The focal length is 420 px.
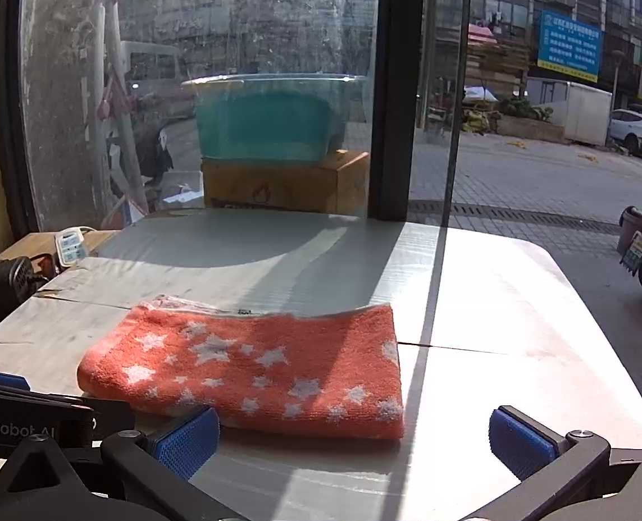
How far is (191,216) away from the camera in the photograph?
684 mm

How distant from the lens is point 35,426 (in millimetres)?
113

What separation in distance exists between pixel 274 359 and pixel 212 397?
0.193 feet

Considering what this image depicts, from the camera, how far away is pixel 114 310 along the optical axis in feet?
1.343

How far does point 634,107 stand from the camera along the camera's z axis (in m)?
4.385

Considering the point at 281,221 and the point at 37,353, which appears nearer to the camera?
the point at 37,353

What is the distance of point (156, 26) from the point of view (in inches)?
24.26

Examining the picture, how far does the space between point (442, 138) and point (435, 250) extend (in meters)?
0.190

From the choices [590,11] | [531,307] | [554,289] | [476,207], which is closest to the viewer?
[531,307]

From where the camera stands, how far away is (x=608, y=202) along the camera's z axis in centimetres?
355.2

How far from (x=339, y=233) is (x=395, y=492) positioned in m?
0.423

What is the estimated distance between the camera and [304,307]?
41.7 cm

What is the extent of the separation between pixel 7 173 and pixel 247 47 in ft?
1.885

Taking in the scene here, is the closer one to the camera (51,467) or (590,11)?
(51,467)

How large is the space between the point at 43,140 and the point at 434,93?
2.511 feet

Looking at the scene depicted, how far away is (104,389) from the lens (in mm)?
275

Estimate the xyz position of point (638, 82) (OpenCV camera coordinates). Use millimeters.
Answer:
(4158, -2583, 4092)

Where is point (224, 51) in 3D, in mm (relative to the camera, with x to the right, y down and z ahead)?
(-165, -354, 633)

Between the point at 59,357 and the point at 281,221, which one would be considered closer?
the point at 59,357

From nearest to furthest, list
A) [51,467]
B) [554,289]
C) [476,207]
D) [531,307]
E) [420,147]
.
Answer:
[51,467]
[531,307]
[554,289]
[420,147]
[476,207]

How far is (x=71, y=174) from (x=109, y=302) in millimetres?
490

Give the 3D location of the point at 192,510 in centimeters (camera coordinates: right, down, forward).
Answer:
(-2.2, 4.1, 5.9)

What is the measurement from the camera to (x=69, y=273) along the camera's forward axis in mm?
497
